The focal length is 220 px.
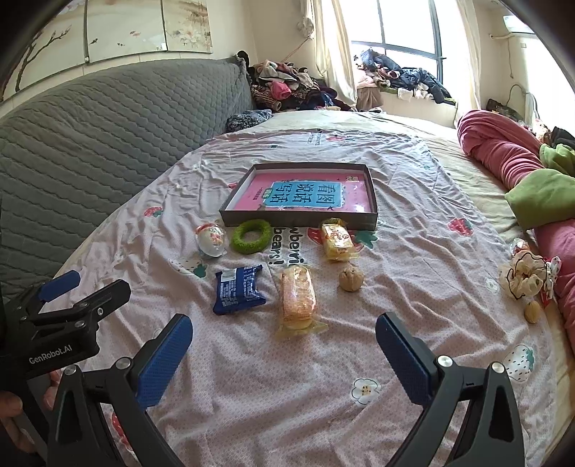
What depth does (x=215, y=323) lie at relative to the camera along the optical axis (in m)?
0.267

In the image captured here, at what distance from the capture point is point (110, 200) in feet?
1.901

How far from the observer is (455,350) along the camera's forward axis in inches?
7.23

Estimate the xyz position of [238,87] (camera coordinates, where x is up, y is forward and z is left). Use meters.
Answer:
(1.239, 1.303, 0.357)

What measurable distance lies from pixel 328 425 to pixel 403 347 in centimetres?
15.2

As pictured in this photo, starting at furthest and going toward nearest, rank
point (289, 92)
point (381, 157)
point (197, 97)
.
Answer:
1. point (289, 92)
2. point (197, 97)
3. point (381, 157)

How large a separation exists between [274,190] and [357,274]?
1.080 ft

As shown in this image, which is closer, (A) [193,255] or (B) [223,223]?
(A) [193,255]

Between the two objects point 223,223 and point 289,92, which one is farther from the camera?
point 289,92

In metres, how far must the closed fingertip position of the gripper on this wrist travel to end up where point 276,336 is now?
0.128

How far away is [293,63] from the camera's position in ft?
6.250

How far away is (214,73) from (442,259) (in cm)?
160.7

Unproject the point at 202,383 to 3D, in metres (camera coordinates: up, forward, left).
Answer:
(-0.146, 0.200, 0.092)

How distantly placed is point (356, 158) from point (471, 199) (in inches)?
14.15

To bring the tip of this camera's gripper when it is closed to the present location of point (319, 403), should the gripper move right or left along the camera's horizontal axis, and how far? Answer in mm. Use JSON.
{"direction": "right", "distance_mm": 32}

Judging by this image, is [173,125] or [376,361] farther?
[173,125]

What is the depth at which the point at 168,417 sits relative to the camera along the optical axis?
0.165 metres

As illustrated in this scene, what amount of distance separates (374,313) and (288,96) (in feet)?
6.174

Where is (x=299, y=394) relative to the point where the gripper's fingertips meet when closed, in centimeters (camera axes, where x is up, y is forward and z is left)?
(-10.6, 5.6, -1.3)

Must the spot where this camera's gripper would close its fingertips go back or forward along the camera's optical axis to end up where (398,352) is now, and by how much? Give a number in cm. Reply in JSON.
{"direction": "back", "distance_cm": 4.7}

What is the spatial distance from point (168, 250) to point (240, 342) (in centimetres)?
24.9

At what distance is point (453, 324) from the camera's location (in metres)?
0.204

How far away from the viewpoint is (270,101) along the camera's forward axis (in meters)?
1.533

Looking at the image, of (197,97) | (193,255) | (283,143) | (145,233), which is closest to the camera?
(193,255)

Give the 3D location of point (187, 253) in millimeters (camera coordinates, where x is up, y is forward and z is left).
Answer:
(-4, 378, 180)

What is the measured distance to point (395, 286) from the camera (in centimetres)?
26.2

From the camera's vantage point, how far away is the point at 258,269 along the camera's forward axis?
0.324m
